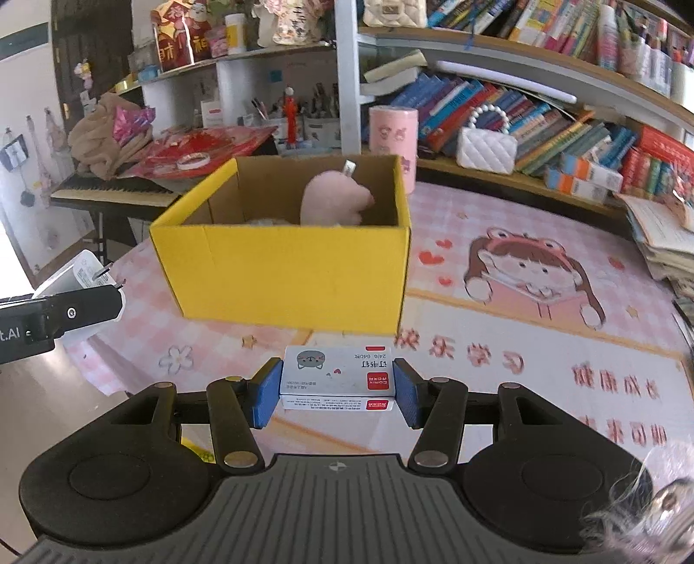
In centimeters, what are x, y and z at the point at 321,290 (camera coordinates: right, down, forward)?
(-1.3, 0.2, 28.7)

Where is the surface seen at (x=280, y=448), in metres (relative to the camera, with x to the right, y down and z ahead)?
(-0.042, 0.123, 0.225)

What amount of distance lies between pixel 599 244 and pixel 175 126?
4.441 feet

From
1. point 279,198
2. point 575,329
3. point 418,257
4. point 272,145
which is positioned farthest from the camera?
point 272,145

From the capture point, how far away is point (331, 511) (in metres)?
0.044

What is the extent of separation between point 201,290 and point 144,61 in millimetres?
1123

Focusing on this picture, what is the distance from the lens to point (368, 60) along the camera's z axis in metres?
0.646

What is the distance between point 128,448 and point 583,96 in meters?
0.898

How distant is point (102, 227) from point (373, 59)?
3.980 ft

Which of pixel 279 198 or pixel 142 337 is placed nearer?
pixel 142 337

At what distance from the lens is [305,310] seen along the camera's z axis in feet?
1.003

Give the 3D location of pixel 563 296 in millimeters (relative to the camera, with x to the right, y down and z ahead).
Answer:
(297, 10, 347)

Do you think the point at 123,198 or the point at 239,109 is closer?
the point at 123,198

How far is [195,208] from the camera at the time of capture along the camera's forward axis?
13.41 inches

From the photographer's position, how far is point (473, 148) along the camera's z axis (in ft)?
1.850

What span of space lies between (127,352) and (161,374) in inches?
2.47

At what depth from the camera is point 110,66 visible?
3.591 feet

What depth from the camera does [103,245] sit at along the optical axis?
1.132 metres

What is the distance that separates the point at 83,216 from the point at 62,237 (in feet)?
0.836

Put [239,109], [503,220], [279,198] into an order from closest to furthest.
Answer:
[279,198], [503,220], [239,109]

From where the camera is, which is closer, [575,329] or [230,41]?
[575,329]

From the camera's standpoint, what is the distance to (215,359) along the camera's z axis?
29.5 cm

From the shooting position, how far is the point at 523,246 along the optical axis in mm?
438
